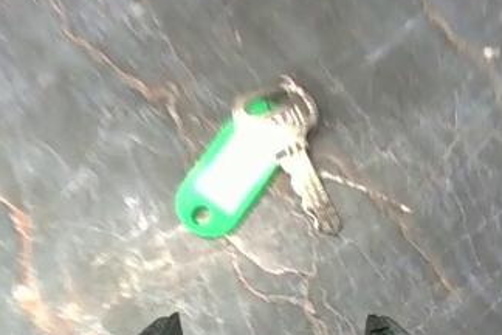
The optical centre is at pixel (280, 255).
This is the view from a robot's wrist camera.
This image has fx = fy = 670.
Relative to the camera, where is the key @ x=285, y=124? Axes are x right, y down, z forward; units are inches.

0.1, -1.6, 8.4

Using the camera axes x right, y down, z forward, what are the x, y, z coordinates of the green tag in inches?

-0.7, -0.9, 8.4

